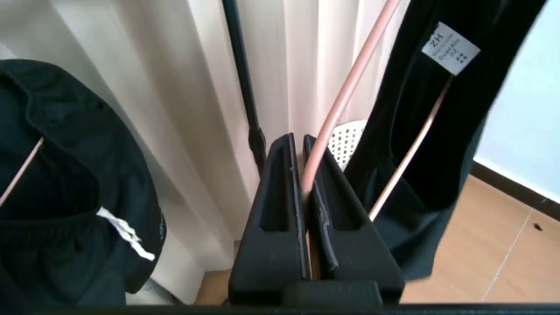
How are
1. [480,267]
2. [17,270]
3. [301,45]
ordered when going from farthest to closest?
[480,267], [301,45], [17,270]

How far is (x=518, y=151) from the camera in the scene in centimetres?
119.6

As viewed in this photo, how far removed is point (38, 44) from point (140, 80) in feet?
0.516

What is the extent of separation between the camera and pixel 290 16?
27.08 inches

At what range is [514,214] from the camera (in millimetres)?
1264

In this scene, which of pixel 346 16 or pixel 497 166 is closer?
pixel 346 16

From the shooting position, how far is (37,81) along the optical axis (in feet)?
1.168

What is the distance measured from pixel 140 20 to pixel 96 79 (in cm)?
12.9

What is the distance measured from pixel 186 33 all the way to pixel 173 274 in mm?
740

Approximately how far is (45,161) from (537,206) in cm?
171.4

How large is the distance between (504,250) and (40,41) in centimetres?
158.9

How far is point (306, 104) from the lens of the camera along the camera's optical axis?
888 mm

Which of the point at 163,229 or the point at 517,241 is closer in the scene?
the point at 163,229

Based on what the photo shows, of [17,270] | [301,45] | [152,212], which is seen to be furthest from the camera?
[301,45]

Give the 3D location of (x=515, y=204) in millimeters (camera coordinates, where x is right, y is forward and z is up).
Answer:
(1089, 1294, -213)

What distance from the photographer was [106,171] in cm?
43.3

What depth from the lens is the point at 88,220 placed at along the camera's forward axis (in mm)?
324

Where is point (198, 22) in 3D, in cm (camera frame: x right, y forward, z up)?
(-15.5, 55.3, 26.4)

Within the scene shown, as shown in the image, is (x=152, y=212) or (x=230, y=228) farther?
(x=230, y=228)

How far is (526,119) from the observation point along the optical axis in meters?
1.108

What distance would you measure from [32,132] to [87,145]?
0.063m

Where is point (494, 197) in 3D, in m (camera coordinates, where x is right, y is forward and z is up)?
(1.021, 1.330, -0.186)

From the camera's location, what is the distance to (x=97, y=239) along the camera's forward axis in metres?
0.376
